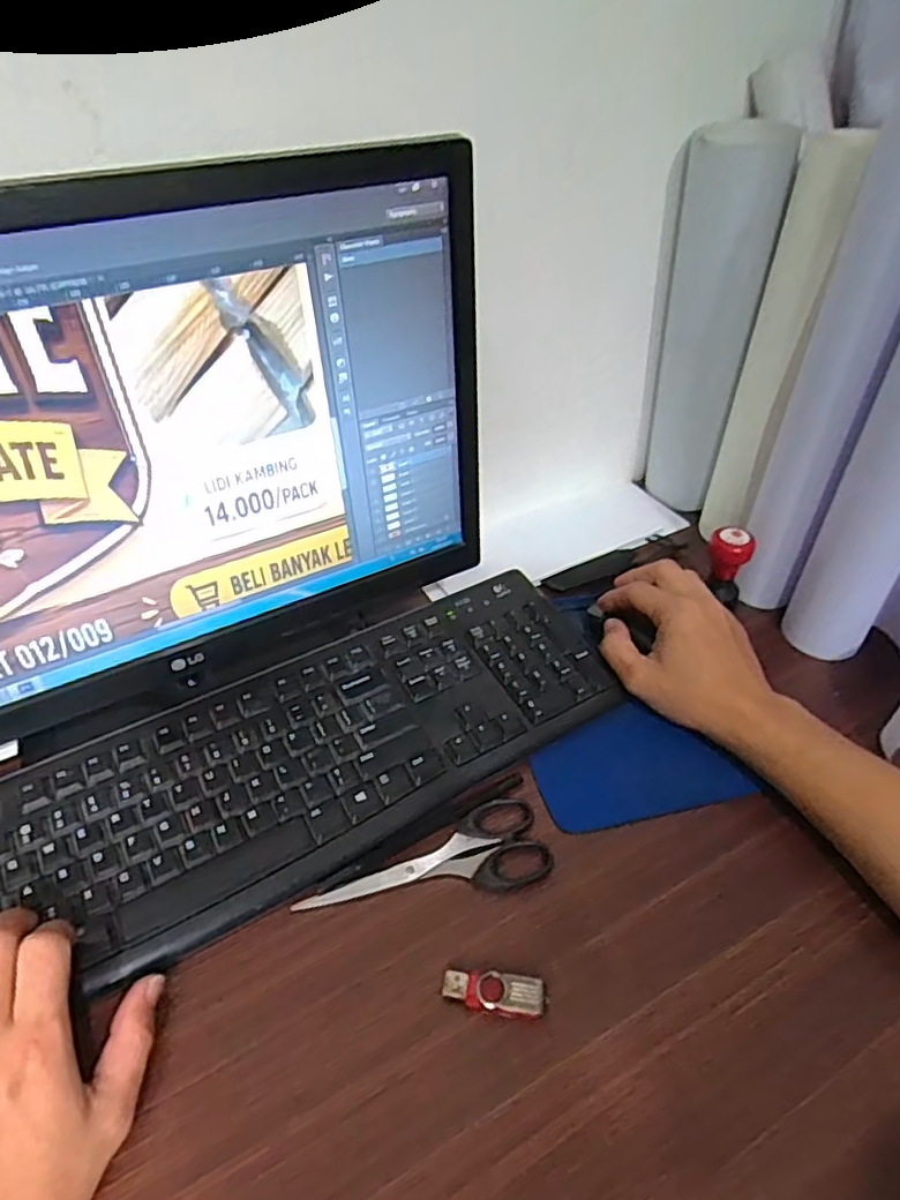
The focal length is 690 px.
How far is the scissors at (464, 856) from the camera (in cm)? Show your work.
Edges: (294, 912), (521, 799)
Real span across the view ≈ 15.2 cm
Span in the image = √((521 - 294)² + (912 - 799)²) = 254 px
Depth = focal length × real span / span in the image = 690 × 15.2 / 254 = 41.3 cm
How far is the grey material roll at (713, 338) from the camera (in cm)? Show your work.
Edges: (747, 118), (653, 496)
Real span across the view ≈ 34.1 cm
Span in the image = √((747 - 653)² + (496 - 118)²) = 390 px
Depth = focal length × real span / span in the image = 690 × 34.1 / 390 = 60.3 cm
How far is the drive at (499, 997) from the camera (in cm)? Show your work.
Edges: (441, 985), (546, 1000)
Real span across the view ≈ 5.6 cm
Span in the image = √((546 - 441)² + (1000 - 985)²) = 106 px
Depth = focal length × real span / span in the image = 690 × 5.6 / 106 = 36.5 cm
